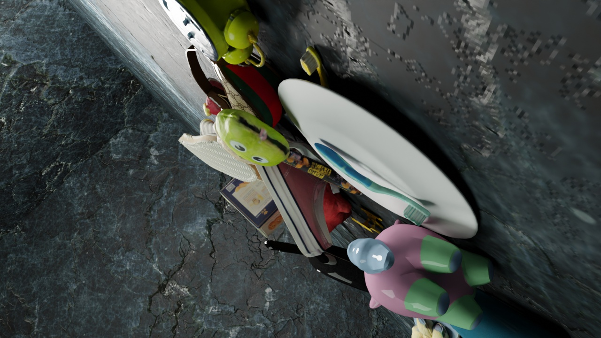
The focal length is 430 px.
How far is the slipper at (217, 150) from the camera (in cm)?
74.9
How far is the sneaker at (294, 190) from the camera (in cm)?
62.6
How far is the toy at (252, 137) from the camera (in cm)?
49.6
